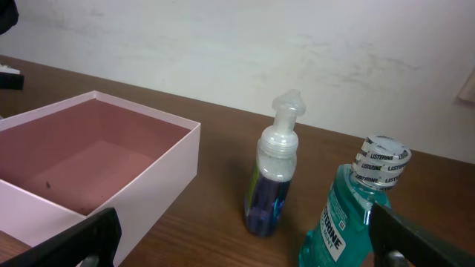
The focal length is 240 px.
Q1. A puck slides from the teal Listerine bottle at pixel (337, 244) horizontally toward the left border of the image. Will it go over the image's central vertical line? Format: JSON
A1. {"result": "yes"}

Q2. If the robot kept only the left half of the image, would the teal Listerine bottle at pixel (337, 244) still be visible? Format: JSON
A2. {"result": "no"}

